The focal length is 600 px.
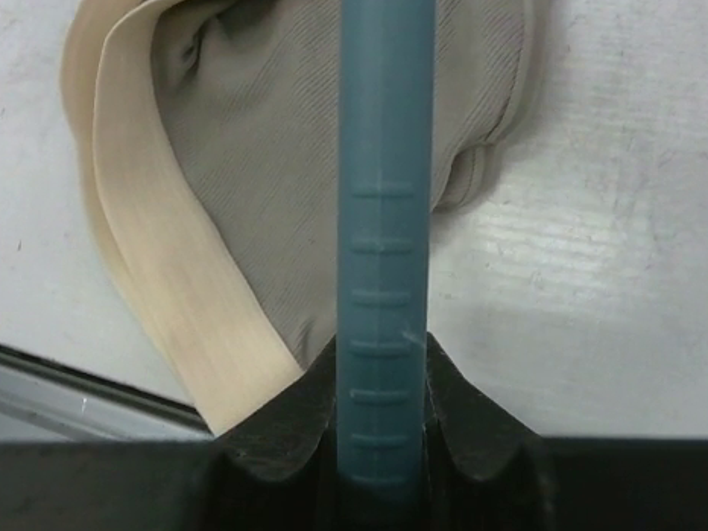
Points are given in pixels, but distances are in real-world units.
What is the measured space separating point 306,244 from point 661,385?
4.89 inches

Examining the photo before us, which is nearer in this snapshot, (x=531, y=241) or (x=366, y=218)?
(x=366, y=218)

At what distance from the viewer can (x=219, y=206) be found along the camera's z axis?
234mm

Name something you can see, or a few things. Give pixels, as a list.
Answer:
- thin blue-grey plastic hanger (389,125)

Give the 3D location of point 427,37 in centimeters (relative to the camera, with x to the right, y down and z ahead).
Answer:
(0.8, -2.5, 6.6)

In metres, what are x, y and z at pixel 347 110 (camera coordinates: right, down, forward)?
(-0.001, -0.018, 0.068)

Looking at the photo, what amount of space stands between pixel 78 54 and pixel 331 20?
0.285 ft

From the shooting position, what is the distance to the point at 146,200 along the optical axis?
22.3 cm

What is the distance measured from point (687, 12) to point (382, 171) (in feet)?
0.58

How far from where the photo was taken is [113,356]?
24.1 cm

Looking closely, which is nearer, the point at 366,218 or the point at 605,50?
the point at 366,218

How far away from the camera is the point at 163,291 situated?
21.4 centimetres

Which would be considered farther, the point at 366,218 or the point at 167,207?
the point at 167,207

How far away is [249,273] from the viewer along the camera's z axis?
22.4 cm

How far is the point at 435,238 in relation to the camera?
205 mm

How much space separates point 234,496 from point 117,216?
0.626 ft

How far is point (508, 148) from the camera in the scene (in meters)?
0.20

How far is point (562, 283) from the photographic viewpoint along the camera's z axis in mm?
189
